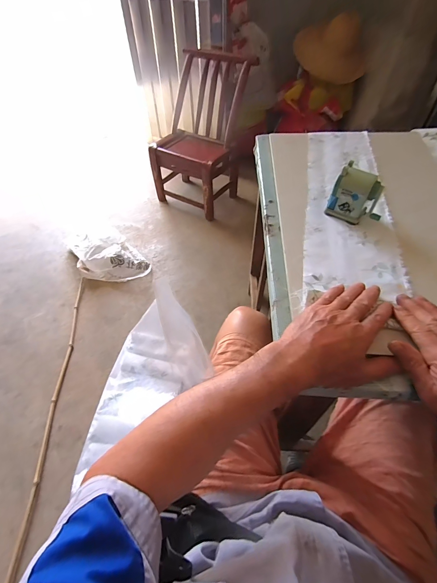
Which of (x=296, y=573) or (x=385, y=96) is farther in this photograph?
(x=385, y=96)

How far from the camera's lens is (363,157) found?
0.656m

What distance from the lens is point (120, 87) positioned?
2.185 m

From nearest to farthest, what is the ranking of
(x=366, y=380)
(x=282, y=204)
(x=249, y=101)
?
(x=366, y=380) → (x=282, y=204) → (x=249, y=101)

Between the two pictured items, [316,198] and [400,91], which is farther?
[400,91]

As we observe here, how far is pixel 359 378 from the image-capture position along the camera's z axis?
34.7 centimetres

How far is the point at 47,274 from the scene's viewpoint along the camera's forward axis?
1250 mm

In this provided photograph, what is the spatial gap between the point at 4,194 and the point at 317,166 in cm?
189.2

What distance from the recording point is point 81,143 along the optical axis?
2178 millimetres

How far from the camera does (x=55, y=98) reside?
6.785 ft

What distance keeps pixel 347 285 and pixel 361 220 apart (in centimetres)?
15.3

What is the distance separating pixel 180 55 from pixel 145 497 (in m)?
1.772

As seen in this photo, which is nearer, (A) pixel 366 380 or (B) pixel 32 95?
(A) pixel 366 380

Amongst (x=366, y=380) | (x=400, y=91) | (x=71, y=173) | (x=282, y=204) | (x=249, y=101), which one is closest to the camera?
(x=366, y=380)

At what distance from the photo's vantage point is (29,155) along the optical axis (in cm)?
197.8

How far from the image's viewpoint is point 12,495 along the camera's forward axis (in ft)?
2.558

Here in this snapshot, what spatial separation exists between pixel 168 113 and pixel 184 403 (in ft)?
6.123

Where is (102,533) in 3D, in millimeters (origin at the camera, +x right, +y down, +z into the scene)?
(-87, 179, 221)

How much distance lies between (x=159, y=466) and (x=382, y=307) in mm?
323

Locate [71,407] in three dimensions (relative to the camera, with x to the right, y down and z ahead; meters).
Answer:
(-0.480, 0.373, 0.942)

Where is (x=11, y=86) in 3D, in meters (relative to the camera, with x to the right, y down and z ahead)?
(-1.437, -1.424, 1.900)

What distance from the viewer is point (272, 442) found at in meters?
0.527

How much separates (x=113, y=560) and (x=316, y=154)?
0.729 m
